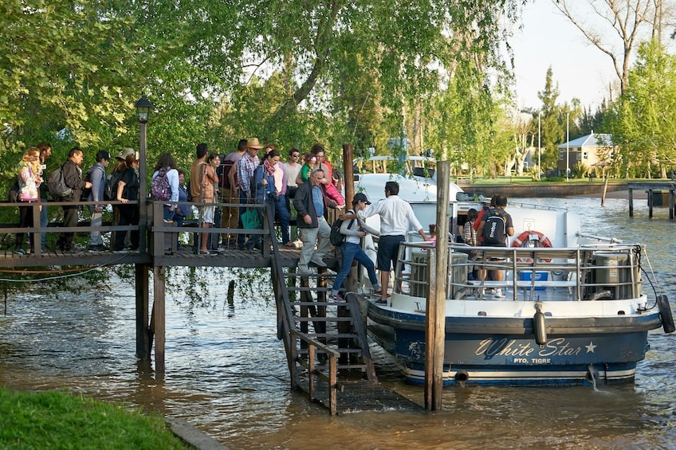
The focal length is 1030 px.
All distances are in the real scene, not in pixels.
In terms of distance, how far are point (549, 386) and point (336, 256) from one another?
413cm

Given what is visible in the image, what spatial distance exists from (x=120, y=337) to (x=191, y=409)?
6.79 m

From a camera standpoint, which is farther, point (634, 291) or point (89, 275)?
point (89, 275)

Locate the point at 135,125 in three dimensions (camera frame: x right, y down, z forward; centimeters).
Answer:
(-431, -212, 2181)

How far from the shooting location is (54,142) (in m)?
21.5

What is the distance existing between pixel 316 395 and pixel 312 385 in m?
0.18

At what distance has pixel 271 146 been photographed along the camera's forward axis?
59.2 ft

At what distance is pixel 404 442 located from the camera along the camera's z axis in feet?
43.0

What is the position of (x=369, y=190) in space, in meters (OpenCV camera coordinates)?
(0.83, -0.90, 26.95)

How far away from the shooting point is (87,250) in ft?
57.4

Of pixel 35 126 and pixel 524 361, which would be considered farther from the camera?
pixel 35 126

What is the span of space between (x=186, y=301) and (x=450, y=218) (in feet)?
32.9

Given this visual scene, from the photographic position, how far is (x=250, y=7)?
21.1 meters

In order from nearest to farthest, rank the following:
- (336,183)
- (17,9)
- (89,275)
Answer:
(17,9) < (336,183) < (89,275)

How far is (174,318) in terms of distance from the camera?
23.9 metres

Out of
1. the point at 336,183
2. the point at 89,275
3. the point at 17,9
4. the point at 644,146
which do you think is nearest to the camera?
the point at 17,9

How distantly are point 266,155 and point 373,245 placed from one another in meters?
2.45

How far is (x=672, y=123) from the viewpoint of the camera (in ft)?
229

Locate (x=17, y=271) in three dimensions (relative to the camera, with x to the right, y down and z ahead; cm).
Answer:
(-554, 81, 1777)

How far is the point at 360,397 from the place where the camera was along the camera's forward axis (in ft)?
48.1

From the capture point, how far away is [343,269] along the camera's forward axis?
16.7m

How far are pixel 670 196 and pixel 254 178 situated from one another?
144 ft

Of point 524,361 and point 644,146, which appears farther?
point 644,146
